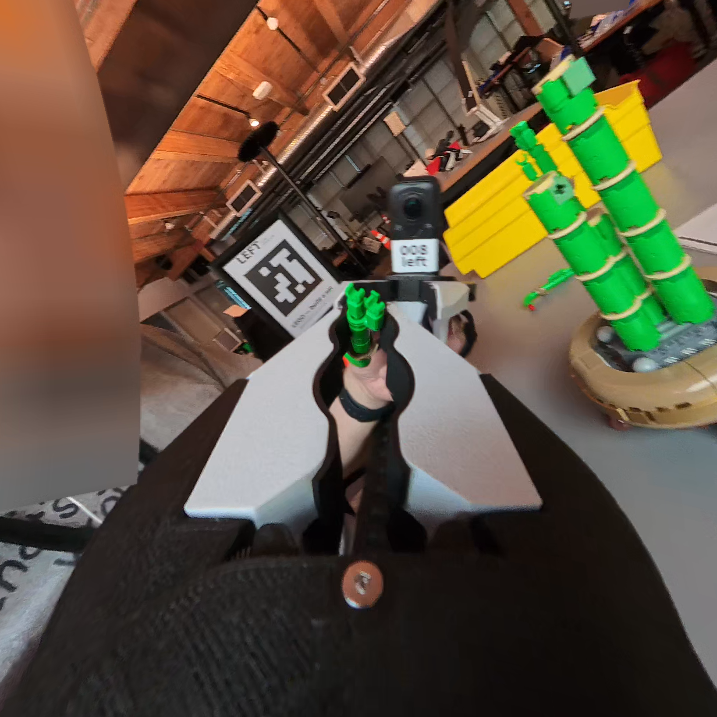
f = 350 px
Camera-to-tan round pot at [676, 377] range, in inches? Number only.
6.0
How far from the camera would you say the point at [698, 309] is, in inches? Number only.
6.3
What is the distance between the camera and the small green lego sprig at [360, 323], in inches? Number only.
5.0
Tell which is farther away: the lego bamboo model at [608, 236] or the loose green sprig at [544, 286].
loose green sprig
